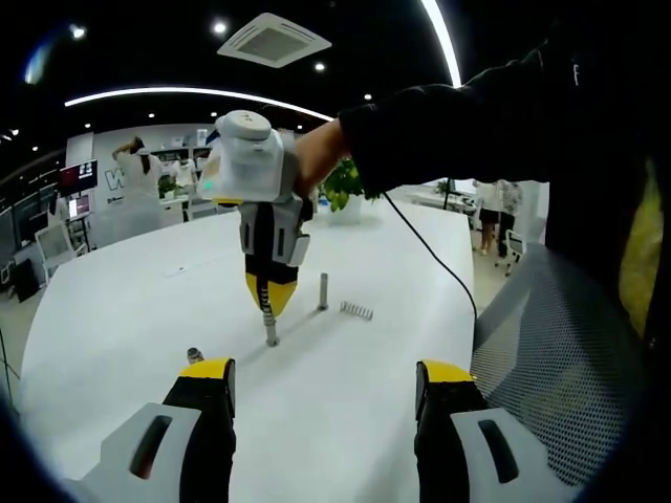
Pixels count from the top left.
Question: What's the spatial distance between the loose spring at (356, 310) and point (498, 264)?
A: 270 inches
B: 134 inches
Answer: B

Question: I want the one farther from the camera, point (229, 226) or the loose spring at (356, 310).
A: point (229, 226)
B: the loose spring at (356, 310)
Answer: A

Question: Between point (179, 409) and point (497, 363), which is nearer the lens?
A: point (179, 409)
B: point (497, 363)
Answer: A

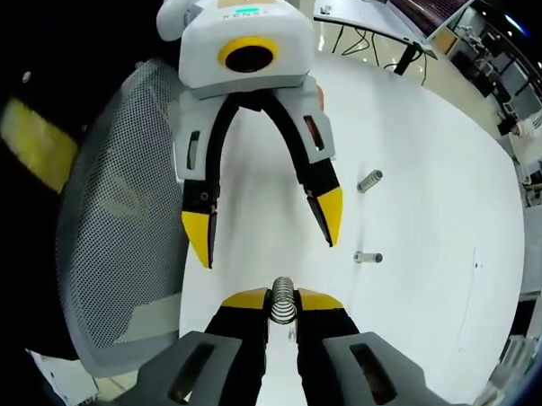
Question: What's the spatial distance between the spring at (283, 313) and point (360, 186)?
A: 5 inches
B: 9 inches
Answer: B

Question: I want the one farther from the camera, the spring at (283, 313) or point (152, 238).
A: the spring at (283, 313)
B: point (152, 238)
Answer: B

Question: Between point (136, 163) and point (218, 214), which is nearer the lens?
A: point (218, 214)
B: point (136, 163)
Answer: B

